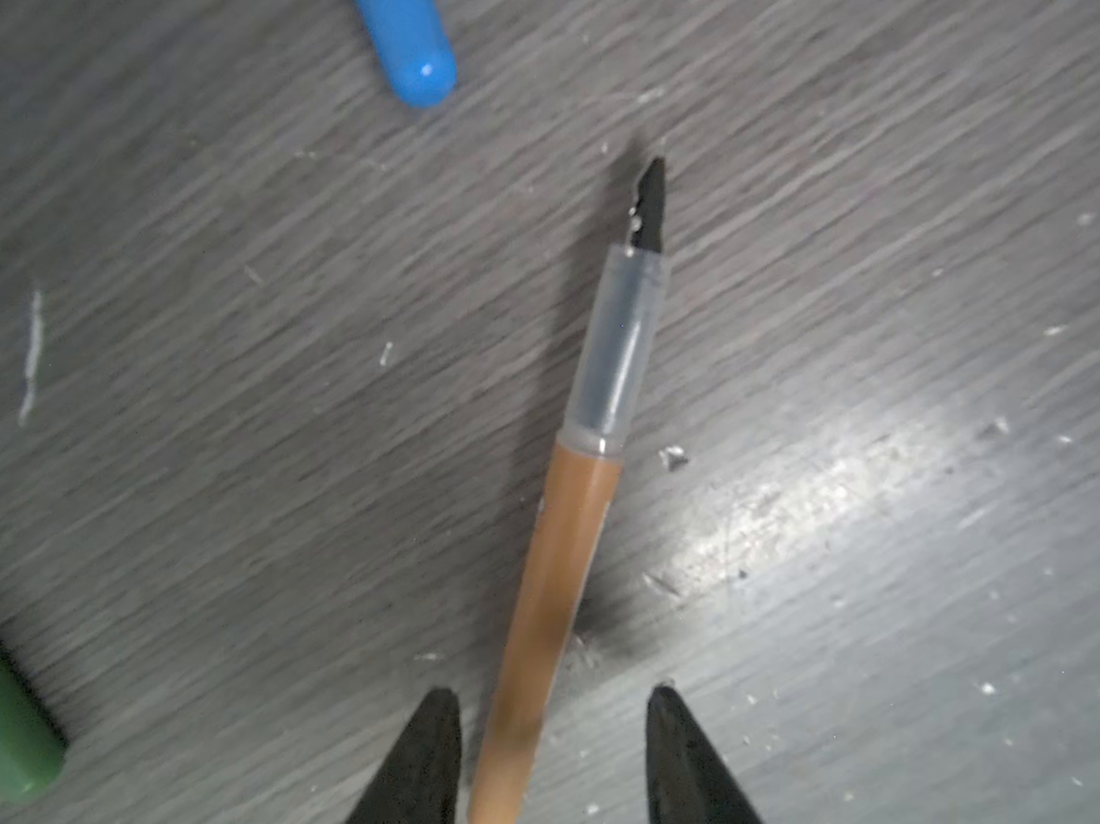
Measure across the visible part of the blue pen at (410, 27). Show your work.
True size: about 1.0 cm
Edges: (372, 43), (439, 16)
Size in pixels = sqrt((439 - 372)^2 + (43 - 16)^2) = 72 px
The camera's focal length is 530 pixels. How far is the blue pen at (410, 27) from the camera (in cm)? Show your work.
Depth = focal length * true size / size in pixels = 530 * 1.0 / 72 = 7.4 cm
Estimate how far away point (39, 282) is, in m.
0.087
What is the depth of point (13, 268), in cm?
8.7
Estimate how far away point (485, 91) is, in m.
0.082
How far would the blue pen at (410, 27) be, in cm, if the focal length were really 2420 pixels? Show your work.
Depth = focal length * true size / size in pixels = 2420 * 1.0 / 72 = 33.6 cm
